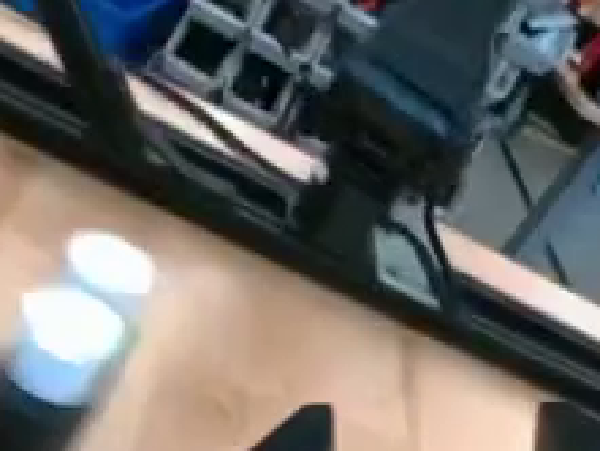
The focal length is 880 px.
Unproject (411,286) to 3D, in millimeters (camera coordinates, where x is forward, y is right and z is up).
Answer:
(541, 69, -38)

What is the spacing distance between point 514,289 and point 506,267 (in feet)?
0.124

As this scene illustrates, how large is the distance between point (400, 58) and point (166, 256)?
0.165m

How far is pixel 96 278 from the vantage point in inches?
10.30

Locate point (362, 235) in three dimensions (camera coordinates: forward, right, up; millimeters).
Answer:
(530, 38, -6)

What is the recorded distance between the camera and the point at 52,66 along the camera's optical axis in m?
0.538

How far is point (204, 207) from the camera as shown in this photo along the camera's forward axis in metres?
0.515

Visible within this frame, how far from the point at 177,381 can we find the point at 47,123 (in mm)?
176

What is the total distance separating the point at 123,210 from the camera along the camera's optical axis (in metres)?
0.491

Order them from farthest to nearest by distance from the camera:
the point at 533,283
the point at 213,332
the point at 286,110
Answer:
the point at 286,110 > the point at 533,283 > the point at 213,332

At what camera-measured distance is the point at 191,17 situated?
2.077 m

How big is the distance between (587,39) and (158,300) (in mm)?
1888

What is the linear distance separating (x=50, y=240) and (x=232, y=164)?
6.00 inches

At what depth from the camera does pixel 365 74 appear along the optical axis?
0.488 metres

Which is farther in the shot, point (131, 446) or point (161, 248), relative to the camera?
point (161, 248)

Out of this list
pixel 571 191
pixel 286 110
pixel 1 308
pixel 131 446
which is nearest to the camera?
pixel 131 446

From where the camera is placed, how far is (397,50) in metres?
0.482

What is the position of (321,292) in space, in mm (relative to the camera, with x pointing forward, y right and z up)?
(527, 14, -40)

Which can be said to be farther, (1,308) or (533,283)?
(533,283)

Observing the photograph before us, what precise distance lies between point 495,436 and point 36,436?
0.316 metres

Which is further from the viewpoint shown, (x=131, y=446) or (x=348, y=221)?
(x=348, y=221)

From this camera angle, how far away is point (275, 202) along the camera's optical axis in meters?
0.560

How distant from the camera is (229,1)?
6.917 ft
